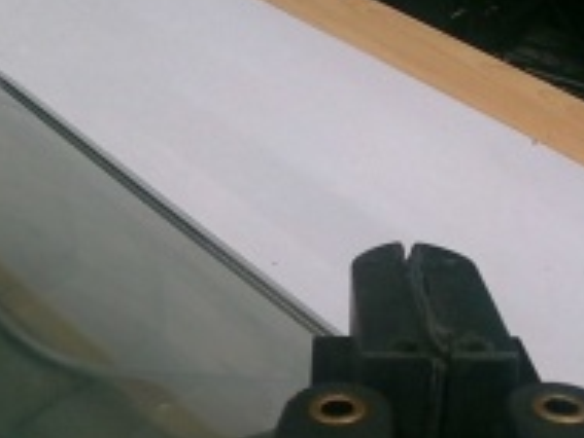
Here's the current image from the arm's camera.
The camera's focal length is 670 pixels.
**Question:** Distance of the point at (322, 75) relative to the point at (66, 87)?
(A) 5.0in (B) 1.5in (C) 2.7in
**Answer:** (A)

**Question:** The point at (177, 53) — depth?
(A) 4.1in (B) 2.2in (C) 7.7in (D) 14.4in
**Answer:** (D)

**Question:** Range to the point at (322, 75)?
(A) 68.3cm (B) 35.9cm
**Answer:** (B)

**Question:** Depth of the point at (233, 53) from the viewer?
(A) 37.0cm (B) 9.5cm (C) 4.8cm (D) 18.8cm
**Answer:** (A)

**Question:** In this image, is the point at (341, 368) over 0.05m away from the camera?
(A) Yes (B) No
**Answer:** (A)

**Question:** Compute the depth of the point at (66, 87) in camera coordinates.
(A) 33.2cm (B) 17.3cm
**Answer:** (A)

